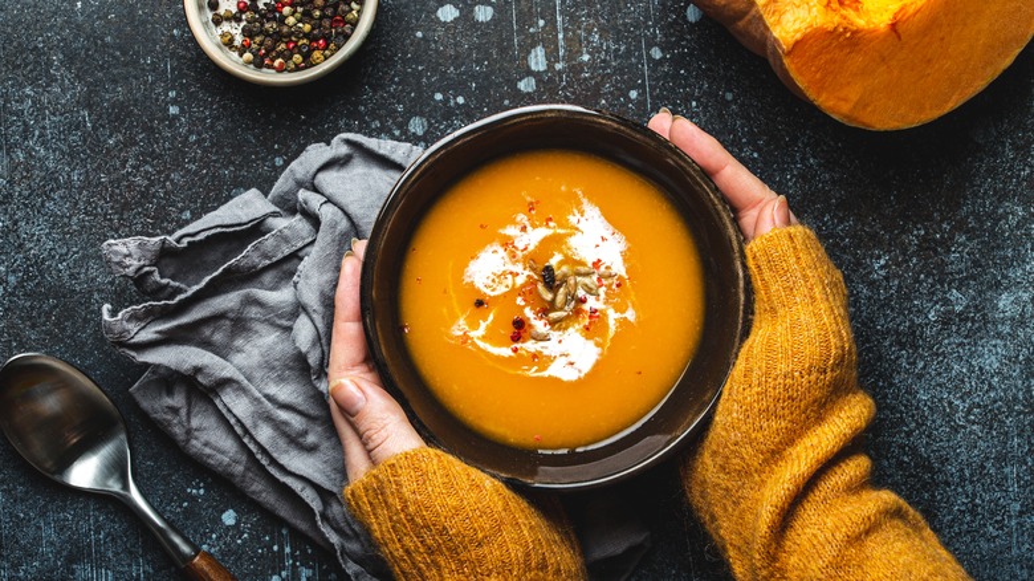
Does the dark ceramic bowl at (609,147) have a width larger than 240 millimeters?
Nope.
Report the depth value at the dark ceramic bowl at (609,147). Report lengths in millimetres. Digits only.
598
